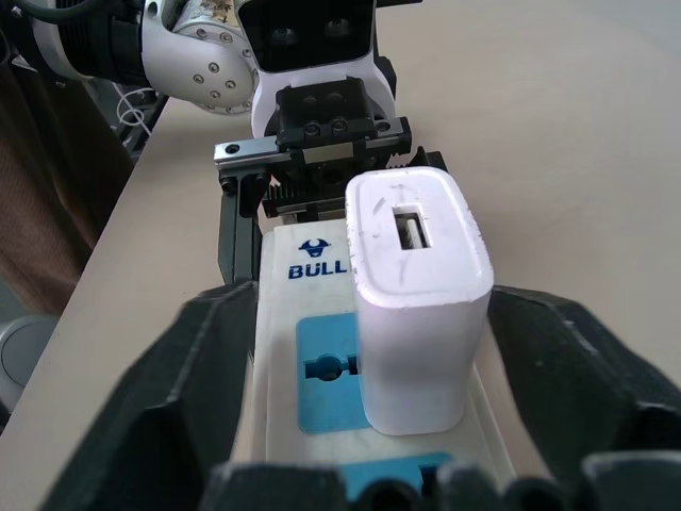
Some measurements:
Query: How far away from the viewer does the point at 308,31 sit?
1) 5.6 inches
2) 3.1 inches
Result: 1) 5.6 inches
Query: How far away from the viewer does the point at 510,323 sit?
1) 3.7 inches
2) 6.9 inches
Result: 1) 3.7 inches
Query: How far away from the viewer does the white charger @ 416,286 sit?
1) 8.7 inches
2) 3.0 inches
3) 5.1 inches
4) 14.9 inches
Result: 2) 3.0 inches
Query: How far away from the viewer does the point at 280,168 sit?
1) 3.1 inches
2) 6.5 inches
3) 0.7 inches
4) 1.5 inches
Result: 2) 6.5 inches
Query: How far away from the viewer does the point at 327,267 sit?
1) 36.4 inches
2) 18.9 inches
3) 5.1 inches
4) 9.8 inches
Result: 3) 5.1 inches
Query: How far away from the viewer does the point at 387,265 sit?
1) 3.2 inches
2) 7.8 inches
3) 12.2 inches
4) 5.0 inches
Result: 1) 3.2 inches
